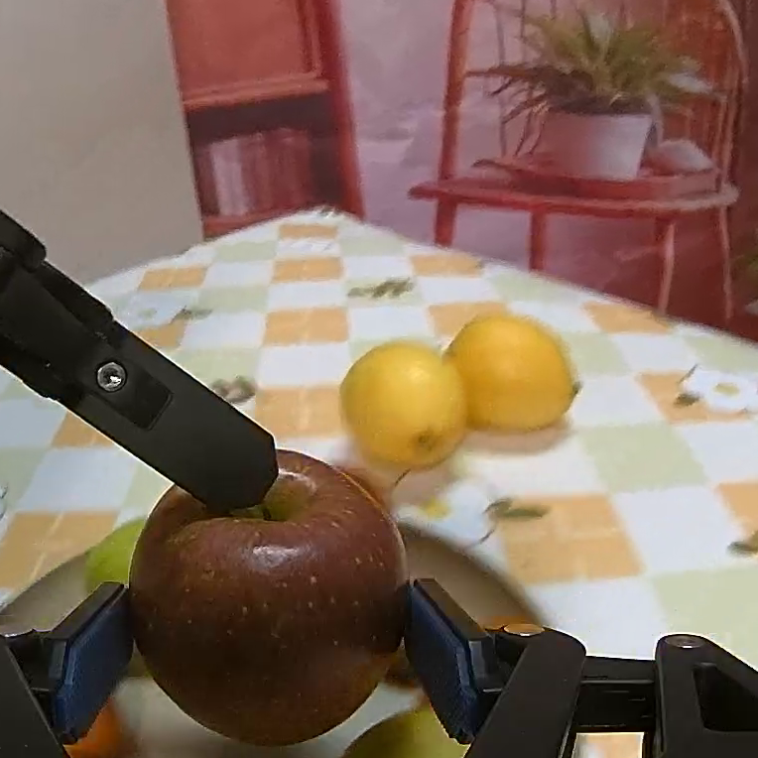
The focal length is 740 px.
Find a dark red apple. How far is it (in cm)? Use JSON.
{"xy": [266, 620], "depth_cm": 12.1}
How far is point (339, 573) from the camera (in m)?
0.125
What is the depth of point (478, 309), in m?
0.489
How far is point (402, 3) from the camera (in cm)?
77.8
